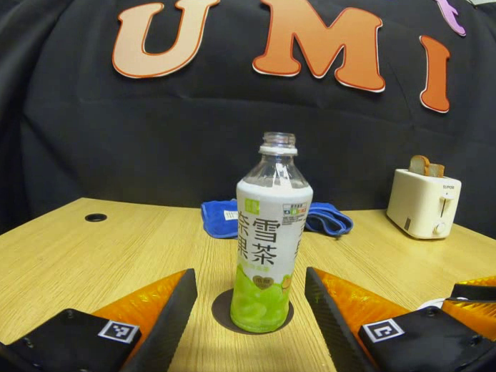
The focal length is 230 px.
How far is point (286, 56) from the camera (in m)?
0.472
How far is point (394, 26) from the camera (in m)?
0.453
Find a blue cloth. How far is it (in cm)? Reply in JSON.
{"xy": [326, 222], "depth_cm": 44.1}
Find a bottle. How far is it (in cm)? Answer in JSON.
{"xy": [272, 189], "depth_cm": 14.4}
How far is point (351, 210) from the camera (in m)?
0.605
